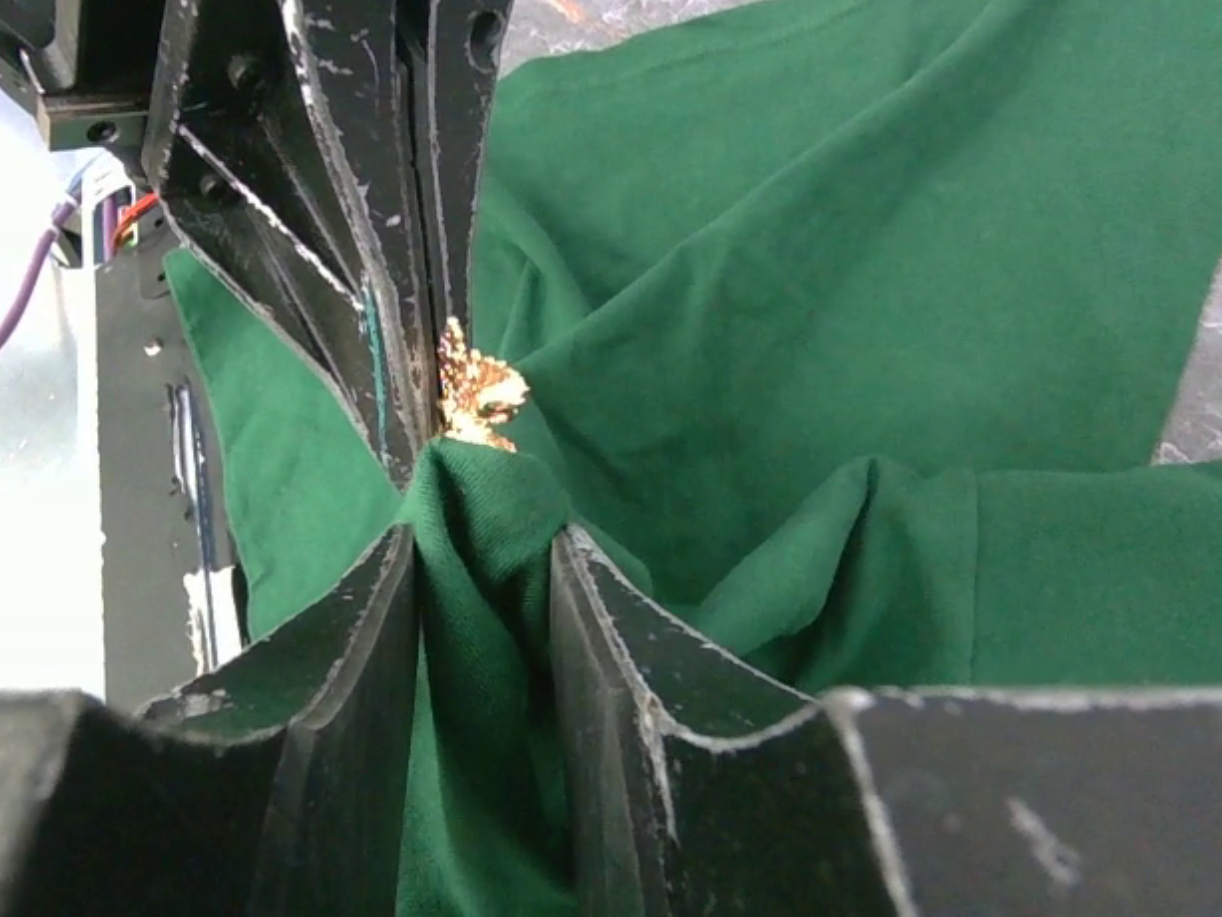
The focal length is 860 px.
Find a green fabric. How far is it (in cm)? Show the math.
Pixel: (864, 204)
Edges: (241, 556), (1197, 313)
Size in the image = sqrt((1197 - 241)^2 + (556 - 313)^2) = 986 px
Actual size: about 32.6 cm
Distance = focal length * actual size / size in the image = 860 * 32.6 / 986 = 28.4 cm
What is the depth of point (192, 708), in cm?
7.2
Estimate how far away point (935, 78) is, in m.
0.30
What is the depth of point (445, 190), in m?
0.15
